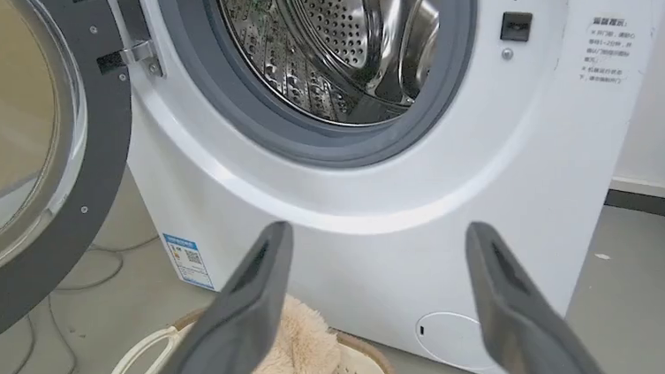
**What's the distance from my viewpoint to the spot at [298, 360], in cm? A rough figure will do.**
48 centimeters

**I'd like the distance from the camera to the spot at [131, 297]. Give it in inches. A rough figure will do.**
32 inches

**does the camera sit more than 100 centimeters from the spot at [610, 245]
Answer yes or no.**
no

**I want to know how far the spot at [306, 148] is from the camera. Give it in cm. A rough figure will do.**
51 centimeters

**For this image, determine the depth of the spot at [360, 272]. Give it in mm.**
554 millimeters

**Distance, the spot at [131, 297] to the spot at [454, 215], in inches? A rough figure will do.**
25 inches

